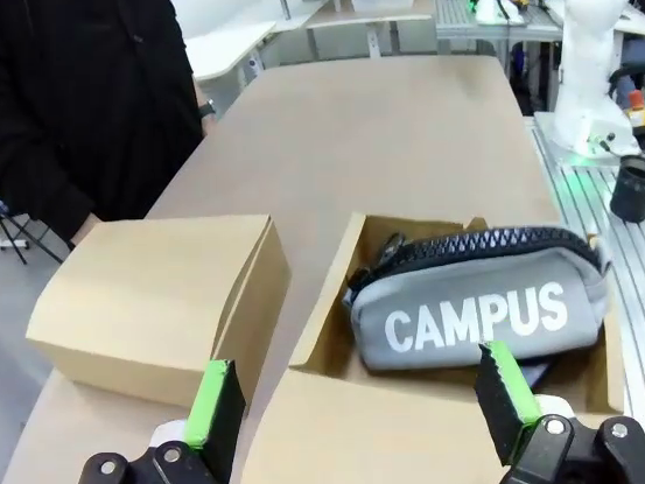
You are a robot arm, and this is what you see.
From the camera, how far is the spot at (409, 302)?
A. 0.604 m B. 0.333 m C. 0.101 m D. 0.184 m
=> B
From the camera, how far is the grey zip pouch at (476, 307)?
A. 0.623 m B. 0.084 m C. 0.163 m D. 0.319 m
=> D
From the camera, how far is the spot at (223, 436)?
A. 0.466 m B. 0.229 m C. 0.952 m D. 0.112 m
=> D
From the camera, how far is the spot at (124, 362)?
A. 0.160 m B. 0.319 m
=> B
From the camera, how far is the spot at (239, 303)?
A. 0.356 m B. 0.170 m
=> A
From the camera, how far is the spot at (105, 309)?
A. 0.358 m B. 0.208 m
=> A
